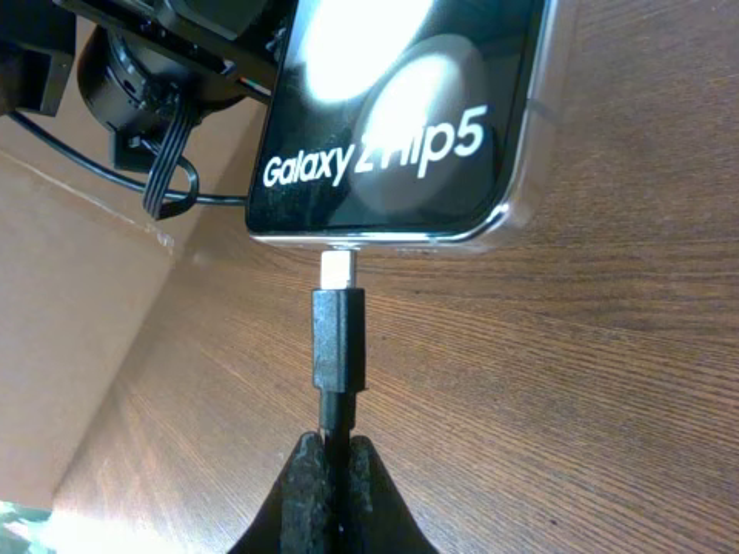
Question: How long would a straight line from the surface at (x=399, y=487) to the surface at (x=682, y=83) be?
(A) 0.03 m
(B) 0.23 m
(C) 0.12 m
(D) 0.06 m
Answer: B

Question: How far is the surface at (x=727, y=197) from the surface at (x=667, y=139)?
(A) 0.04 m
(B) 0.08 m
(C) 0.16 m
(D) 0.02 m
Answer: A

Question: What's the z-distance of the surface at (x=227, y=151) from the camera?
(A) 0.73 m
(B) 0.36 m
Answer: A

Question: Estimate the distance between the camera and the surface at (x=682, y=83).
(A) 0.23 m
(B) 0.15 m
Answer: A

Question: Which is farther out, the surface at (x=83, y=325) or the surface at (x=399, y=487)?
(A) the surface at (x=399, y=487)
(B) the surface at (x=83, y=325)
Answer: B

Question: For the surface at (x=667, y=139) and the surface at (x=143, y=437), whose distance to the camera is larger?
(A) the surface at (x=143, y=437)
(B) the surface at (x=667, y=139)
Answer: A

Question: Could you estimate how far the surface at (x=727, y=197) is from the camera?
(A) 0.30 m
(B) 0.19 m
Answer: B

